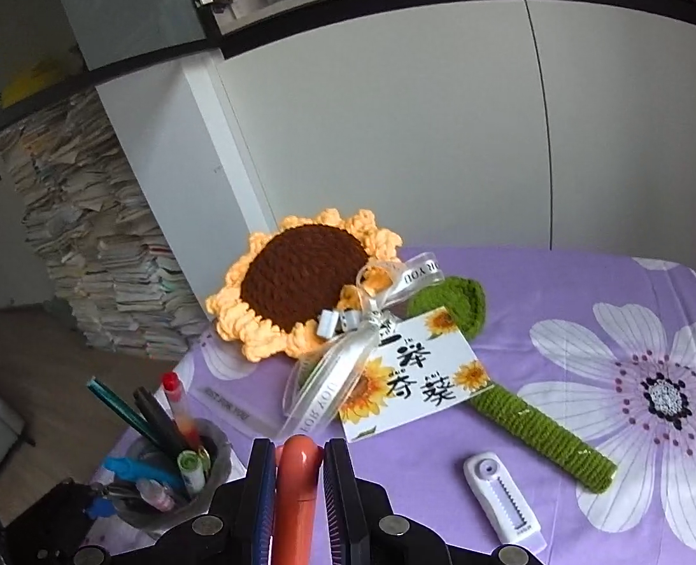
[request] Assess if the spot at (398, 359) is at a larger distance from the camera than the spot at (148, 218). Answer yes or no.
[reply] no
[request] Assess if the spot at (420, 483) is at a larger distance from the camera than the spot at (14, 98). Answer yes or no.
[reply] no
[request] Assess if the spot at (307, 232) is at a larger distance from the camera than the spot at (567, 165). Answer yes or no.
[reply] no
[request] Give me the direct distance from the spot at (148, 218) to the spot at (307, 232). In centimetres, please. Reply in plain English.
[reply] Roughly 69.4 cm.
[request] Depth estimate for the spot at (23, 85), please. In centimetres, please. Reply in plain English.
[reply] The depth is 30.1 cm.
